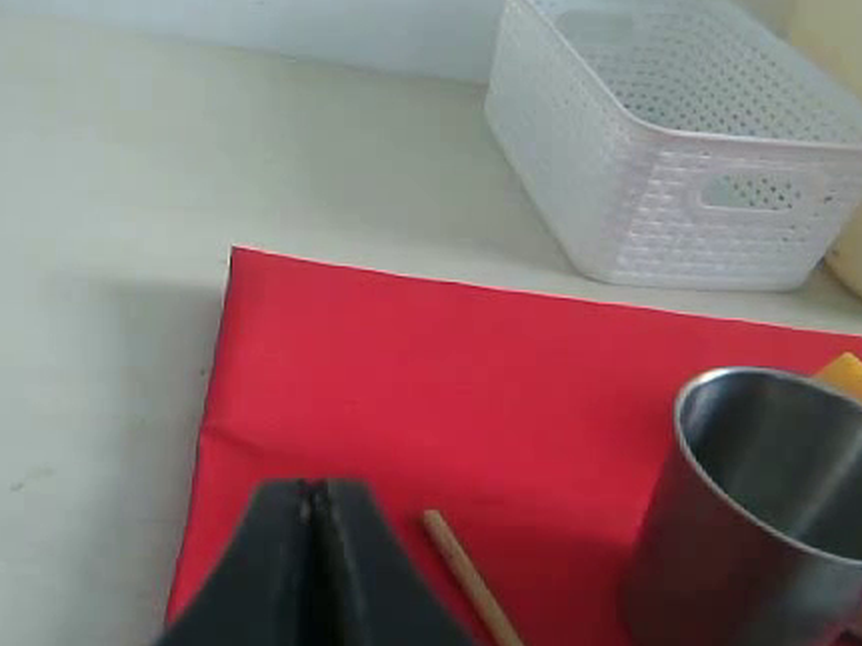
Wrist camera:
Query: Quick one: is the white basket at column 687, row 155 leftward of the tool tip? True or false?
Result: False
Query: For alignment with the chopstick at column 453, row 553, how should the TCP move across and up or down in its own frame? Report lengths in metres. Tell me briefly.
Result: You'd move 0.047 m to the right and 0.126 m down.
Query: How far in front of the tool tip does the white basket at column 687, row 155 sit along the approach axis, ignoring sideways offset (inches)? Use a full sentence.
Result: Projected onto the approach axis, the distance from the fingertips to the white basket at column 687, row 155 comes to 13.1 in.
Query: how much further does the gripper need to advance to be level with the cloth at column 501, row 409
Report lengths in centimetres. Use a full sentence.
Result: Along the tool axis, the cloth at column 501, row 409 sits beyond the tool tip by 24.7 cm.
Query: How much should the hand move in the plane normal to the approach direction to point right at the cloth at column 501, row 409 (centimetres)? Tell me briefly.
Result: You'd move 7.4 cm to the right and 10.9 cm down.
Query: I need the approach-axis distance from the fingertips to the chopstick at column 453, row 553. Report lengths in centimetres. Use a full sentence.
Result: Along where the gripper points, the separation between its tips and the chopstick at column 453, row 553 is 17.7 cm.
